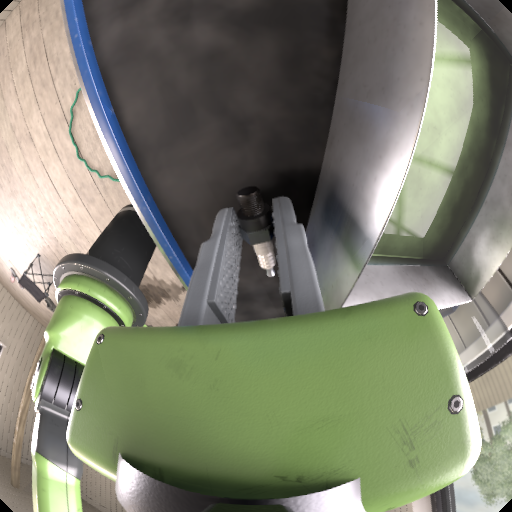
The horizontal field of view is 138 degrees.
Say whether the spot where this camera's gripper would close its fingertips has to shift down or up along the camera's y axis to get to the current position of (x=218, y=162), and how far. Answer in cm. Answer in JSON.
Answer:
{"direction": "up", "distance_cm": 2.8}

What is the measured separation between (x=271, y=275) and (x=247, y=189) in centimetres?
6.6

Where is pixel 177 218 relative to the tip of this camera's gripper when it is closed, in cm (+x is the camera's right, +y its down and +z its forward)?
(-6.1, 0.5, 1.3)

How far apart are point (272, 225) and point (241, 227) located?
1.8 cm

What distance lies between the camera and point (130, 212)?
0.350m

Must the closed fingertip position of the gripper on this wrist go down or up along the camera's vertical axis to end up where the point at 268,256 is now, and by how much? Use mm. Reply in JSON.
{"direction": "down", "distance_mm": 34}

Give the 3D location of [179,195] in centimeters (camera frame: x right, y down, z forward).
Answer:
(-5.5, -4.4, 14.3)

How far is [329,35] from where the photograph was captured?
7.3 centimetres

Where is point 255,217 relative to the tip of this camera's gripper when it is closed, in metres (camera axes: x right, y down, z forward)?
(-0.001, 0.013, -0.027)

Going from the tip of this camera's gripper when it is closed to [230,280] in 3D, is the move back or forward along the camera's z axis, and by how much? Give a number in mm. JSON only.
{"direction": "back", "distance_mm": 47}

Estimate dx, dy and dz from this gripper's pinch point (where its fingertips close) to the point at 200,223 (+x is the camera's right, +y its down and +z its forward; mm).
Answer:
(-44, 9, 18)

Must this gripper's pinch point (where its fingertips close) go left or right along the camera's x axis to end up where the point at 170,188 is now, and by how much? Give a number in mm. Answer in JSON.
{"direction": "left", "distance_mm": 62}

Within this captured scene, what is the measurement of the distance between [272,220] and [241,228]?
0.062 feet

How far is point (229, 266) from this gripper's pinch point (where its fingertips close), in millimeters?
59

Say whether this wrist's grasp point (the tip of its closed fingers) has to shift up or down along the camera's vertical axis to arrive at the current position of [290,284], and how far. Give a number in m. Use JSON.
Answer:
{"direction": "down", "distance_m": 0.043}

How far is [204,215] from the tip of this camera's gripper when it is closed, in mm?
42

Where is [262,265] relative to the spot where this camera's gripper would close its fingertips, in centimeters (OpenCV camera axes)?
(0.4, 4.0, 0.3)

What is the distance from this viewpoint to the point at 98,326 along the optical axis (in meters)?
0.202

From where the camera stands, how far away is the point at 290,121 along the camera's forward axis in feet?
0.375

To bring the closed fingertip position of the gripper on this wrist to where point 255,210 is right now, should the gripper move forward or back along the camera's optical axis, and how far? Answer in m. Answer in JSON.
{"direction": "back", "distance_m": 0.028}
